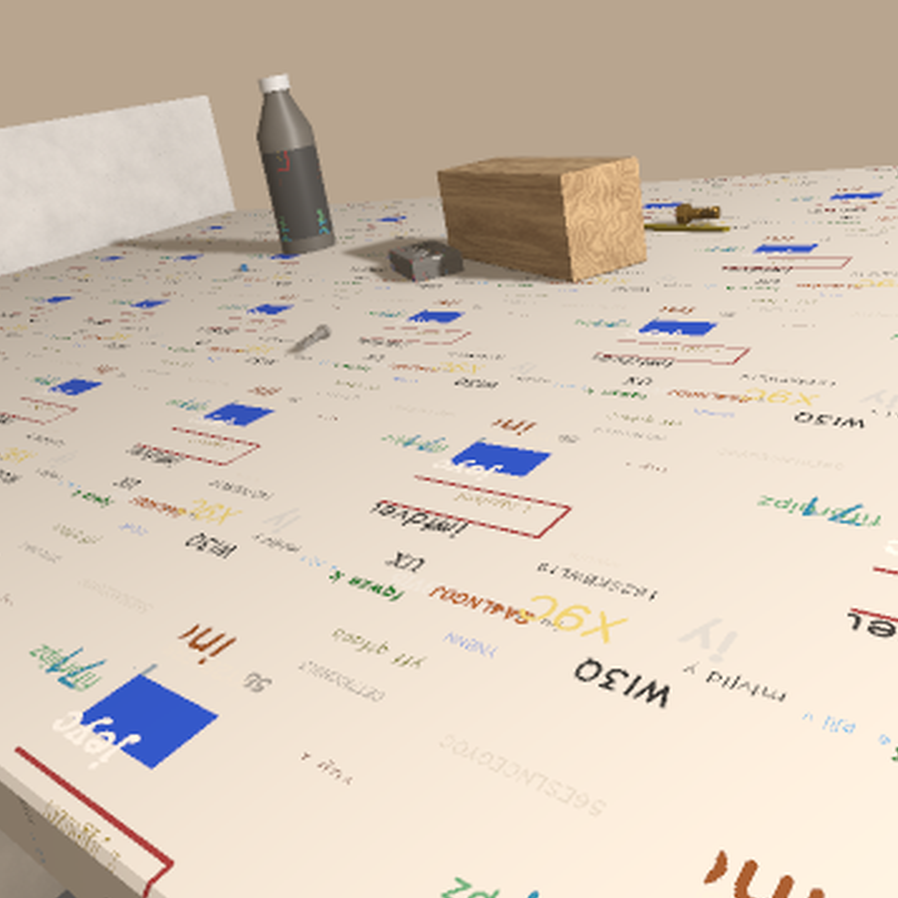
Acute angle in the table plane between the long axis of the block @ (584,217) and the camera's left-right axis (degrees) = 63
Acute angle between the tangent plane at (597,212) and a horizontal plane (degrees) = 90
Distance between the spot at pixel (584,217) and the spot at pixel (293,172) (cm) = 38.5
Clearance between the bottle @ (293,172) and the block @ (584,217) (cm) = 19.6
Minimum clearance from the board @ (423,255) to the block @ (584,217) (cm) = 1.2
